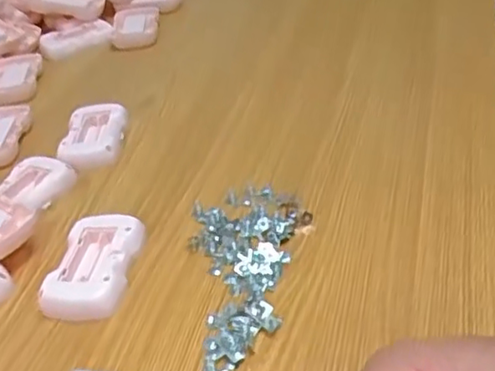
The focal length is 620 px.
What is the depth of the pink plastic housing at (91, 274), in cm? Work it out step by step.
Edges: (117, 214), (67, 321)
Actual size ≈ 7.9 cm
Size in the image = √((117 - 67)² + (321 - 214)²) = 118 px
Distance from the camera = focal length × actual size / size in the image = 620 × 7.9 / 118 = 41.5 cm
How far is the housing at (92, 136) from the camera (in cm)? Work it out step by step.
Edges: (59, 143), (122, 143)
Actual size ≈ 5.6 cm
Size in the image = 122 - 59 = 63 px
Distance from the camera = focal length × actual size / size in the image = 620 × 5.6 / 63 = 55.1 cm
